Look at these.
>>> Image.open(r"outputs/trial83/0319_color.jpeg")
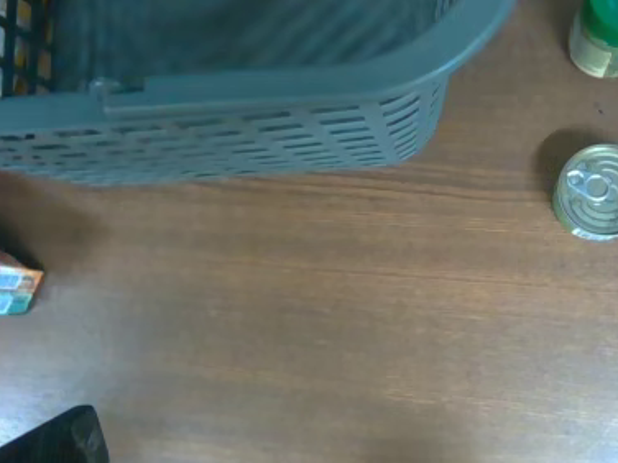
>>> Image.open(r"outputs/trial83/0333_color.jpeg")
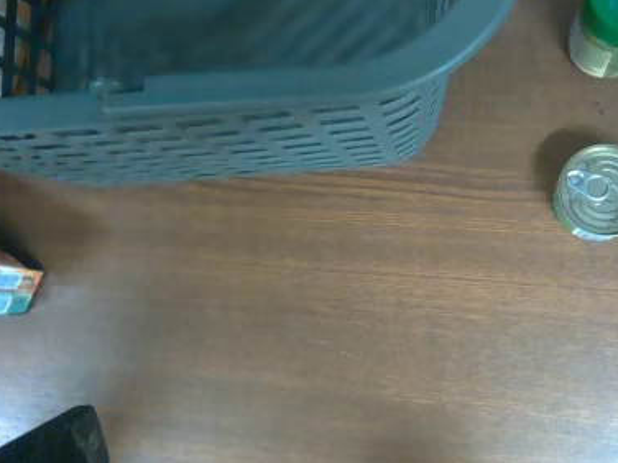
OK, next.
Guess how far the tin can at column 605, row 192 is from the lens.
40.1 centimetres
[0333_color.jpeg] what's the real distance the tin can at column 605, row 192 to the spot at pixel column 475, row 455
24.3 centimetres
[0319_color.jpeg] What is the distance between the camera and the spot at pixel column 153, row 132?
31.2 centimetres
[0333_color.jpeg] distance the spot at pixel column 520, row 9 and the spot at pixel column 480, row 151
14.1 centimetres
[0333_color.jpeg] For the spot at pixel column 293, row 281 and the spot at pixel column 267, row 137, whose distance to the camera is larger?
the spot at pixel column 293, row 281
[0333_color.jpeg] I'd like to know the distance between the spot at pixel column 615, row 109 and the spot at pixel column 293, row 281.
32.5 centimetres
